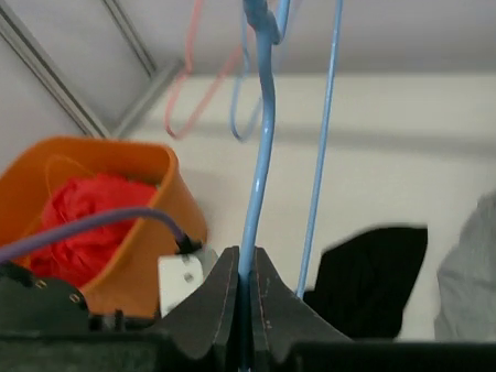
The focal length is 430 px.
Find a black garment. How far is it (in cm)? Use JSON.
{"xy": [368, 274], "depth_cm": 56.9}
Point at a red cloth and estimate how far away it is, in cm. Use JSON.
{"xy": [74, 260], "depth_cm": 62.8}
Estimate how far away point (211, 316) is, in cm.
8.6
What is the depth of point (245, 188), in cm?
77.5
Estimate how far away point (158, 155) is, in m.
0.672
